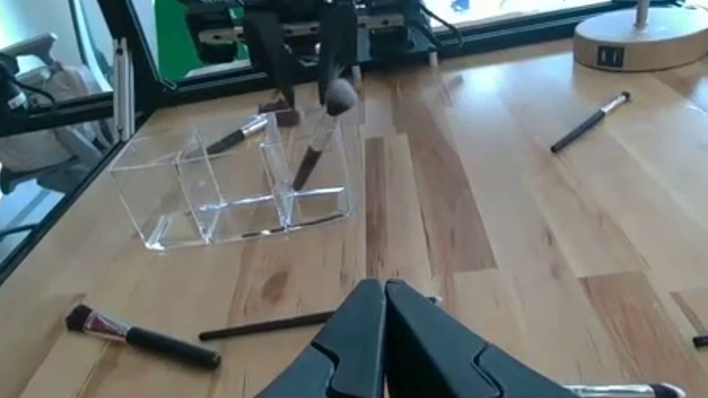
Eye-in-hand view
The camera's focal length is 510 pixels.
Depth estimate for the spot at pixel x=186, y=230, please. (Unit: centimetres)
approx. 44.5 centimetres
From the spot at pixel x=468, y=192, how far is the spot at pixel x=186, y=230 (centimetres)?
approx. 24.5 centimetres
Am I right that the spot at pixel x=120, y=222 is closer to the camera than the spot at pixel x=221, y=14, or not?
no
What depth does the camera see the spot at pixel x=468, y=192 at (centimetres)?
approx. 42.0 centimetres
Tell me how far it is between the spot at pixel x=10, y=340 and the spot at pixel x=120, y=222. (Unit: centimetres)
approx. 14.7 centimetres
distance camera the spot at pixel x=10, y=340
(Unit: centimetres)
approx. 35.9 centimetres
Please tell me the depth of the spot at pixel x=485, y=285 as seen from the camera. (Unit: centimetres)
approx. 32.5 centimetres
Distance of the spot at pixel x=290, y=252 from camera < 80 centimetres?
yes
